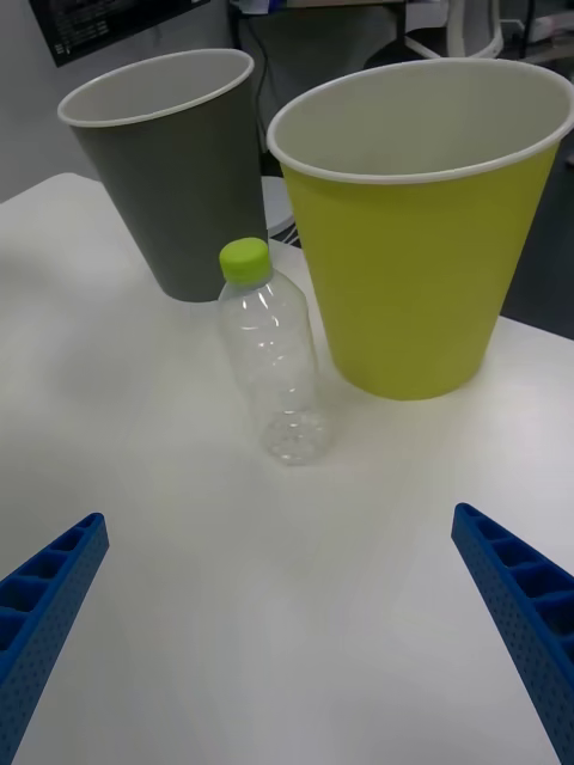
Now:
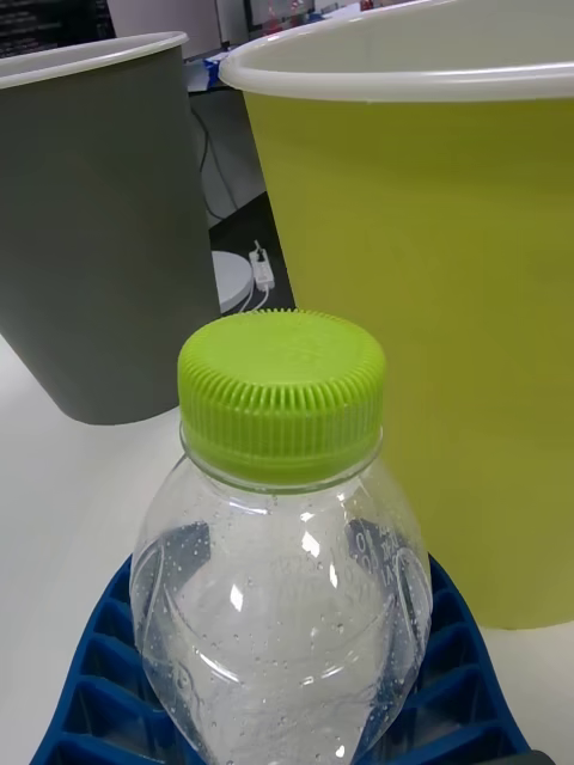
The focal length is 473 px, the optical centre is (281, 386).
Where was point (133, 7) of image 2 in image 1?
out of view
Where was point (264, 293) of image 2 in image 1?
hidden
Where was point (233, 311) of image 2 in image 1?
[278, 237]
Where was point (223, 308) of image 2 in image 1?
[269, 233]
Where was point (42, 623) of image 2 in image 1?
[165, 393]
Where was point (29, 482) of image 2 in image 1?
[149, 331]
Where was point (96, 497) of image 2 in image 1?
[189, 340]
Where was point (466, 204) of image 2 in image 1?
[335, 204]
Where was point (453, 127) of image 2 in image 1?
[327, 185]
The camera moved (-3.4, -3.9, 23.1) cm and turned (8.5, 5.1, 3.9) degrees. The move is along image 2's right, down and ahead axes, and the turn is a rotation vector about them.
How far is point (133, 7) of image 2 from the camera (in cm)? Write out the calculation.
In image 1: out of view, so can't triangulate
Estimated depth ≈ 147.2 cm
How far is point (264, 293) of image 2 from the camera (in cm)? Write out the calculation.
In image 1: hidden, so can't triangulate
Estimated depth ≈ 195.9 cm
